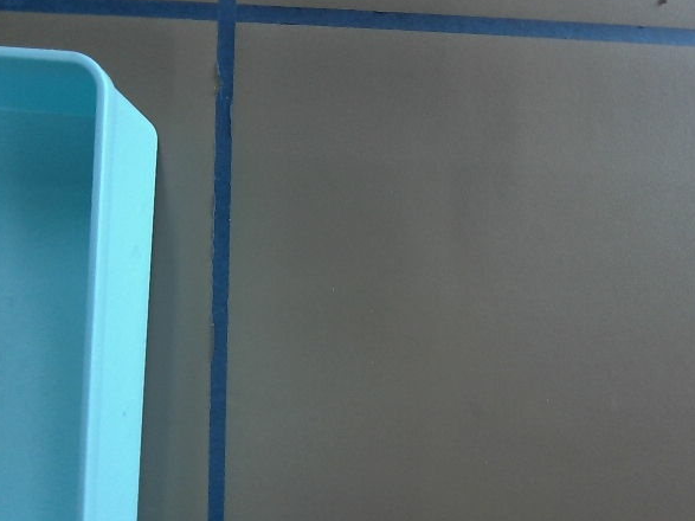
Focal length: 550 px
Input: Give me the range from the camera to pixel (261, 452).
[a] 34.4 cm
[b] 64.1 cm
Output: a
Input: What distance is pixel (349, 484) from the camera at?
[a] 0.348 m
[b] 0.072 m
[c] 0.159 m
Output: a
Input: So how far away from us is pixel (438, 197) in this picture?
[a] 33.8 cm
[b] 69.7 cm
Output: a
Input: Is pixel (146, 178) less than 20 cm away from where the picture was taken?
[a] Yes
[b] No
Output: b
